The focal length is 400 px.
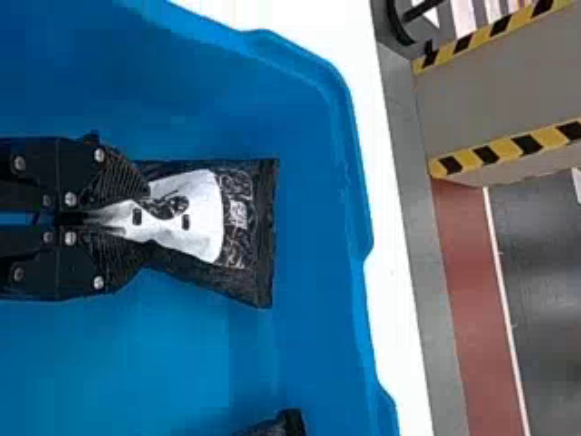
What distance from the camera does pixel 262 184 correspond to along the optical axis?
0.785 feet

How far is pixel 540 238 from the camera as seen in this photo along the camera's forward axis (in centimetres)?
384.8

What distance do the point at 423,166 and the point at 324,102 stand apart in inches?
84.05

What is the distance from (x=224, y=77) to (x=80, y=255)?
123 mm

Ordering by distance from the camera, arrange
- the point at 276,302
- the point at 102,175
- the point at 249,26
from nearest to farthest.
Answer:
the point at 102,175, the point at 276,302, the point at 249,26

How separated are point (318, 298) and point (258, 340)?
51 mm

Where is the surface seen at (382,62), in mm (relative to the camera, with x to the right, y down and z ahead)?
(488, -834, 2131)

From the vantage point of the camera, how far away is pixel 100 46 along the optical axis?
6.97 inches

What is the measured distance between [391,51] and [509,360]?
215.3cm

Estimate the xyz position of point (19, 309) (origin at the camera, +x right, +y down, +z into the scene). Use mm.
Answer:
(-127, 43, 176)

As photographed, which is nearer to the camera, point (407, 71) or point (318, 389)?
point (318, 389)

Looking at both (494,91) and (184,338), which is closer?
(184,338)

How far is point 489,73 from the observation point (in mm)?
2069

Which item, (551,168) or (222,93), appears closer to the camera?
(222,93)

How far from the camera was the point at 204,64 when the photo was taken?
0.207 m

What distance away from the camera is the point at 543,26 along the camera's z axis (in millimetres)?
1908

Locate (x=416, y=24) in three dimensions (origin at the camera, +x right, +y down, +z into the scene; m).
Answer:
(0.813, -1.256, 2.579)

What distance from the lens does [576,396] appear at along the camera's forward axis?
12.181 ft

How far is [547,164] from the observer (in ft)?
7.366

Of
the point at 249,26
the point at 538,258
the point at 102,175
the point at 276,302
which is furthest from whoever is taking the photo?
the point at 538,258

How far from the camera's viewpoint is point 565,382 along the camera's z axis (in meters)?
3.589

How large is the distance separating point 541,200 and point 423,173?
2649 millimetres

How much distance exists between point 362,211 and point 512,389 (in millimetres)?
3032
